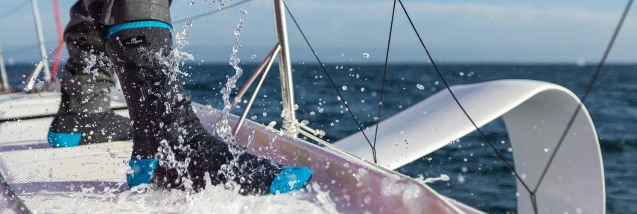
* **viewer distance to the spot at (532, 109):** 180 cm.
* **depth at the blue sock cuff located at (137, 25):** 120 cm.
* **the spot at (156, 17)/the spot at (54, 145) closer to camera:** The spot at (156, 17).
* **depth to the black waterproof sock located at (174, 119):** 122 cm.
* **the spot at (214, 181) depth from viewpoint:** 120 cm.
